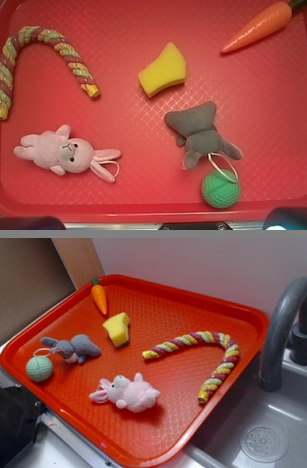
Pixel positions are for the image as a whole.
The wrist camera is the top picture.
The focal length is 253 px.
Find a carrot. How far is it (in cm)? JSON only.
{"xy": [261, 26], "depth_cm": 30.0}
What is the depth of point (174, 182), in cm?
29.6
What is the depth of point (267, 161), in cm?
29.5
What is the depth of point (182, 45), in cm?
31.5
